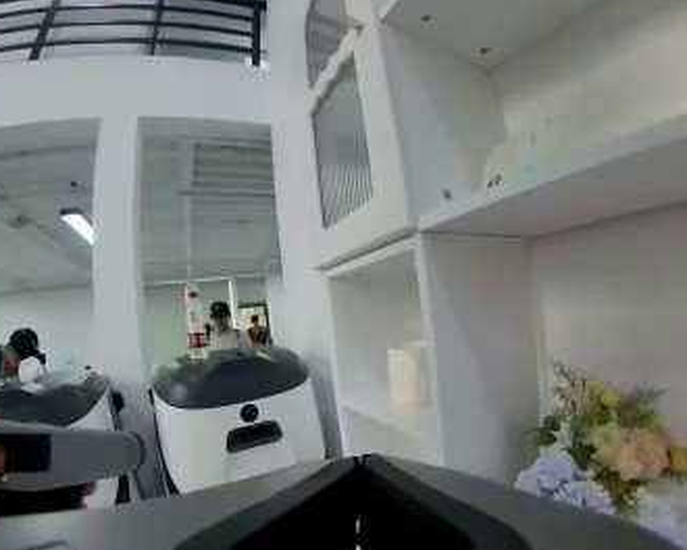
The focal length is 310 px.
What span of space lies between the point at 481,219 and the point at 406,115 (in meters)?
0.17

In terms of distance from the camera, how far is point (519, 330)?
425 mm

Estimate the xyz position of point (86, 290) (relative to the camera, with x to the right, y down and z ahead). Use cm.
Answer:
(-378.3, 14.7, 398.8)

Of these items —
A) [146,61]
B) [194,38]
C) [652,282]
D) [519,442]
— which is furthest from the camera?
[194,38]

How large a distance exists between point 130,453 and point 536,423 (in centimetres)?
52.8

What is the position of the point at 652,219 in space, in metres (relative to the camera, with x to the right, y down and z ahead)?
(0.399, -0.084, 0.303)

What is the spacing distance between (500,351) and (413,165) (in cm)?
27.6

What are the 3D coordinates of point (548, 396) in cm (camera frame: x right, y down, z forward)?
(32.8, 19.1, 41.9)

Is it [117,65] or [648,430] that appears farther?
[117,65]

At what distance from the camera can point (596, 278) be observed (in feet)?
1.24

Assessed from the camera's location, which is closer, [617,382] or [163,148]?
[617,382]

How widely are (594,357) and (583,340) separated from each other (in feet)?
0.10

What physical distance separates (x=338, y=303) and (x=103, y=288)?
1.38 metres

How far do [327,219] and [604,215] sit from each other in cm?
42.9

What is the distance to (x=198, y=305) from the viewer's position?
41.66 inches

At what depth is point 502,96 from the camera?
1.622 feet

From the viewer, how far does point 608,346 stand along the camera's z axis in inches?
14.03

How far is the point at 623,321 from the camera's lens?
339 mm

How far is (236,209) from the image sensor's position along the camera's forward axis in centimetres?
325.6

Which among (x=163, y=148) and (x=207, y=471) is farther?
(x=163, y=148)

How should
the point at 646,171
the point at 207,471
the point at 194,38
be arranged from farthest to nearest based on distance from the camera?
the point at 194,38
the point at 207,471
the point at 646,171

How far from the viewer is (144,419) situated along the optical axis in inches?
51.26

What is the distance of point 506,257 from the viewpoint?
437 mm
